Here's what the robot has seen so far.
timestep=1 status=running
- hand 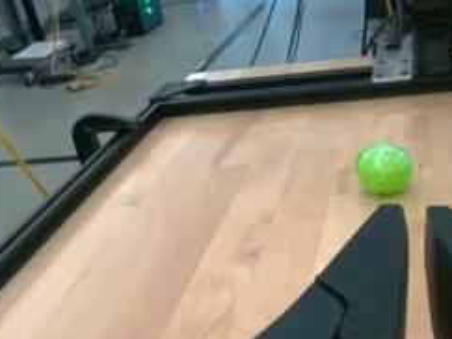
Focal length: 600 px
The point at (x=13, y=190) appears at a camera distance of 115.2 in.
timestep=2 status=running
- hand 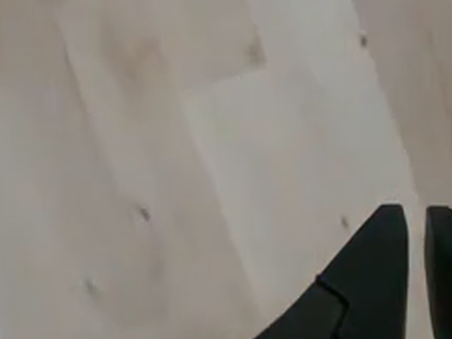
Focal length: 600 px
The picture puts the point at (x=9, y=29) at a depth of 12.7 in.
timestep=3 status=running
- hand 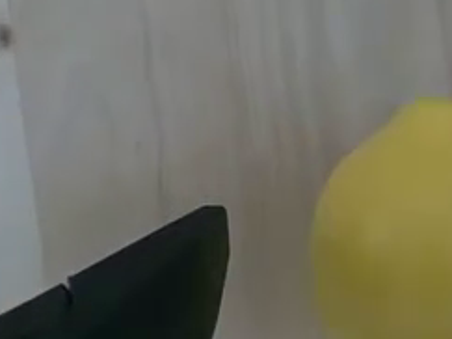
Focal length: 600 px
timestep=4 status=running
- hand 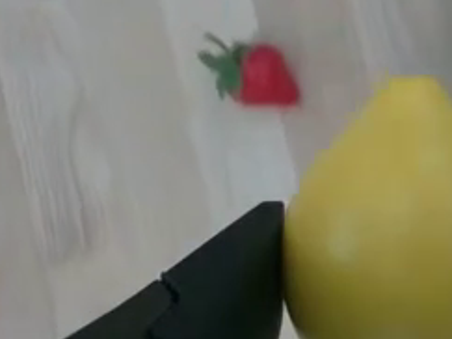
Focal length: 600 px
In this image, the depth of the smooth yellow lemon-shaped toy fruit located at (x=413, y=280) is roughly 3.1 in.
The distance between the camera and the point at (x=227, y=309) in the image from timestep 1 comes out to 17.2 in.
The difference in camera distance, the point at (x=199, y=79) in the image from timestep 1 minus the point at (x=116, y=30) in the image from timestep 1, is -160.8 in.
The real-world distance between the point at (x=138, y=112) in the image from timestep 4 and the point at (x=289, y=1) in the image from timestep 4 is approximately 3.8 in.
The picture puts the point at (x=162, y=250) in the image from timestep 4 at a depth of 12.8 in.
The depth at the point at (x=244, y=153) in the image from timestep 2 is 11.4 in.
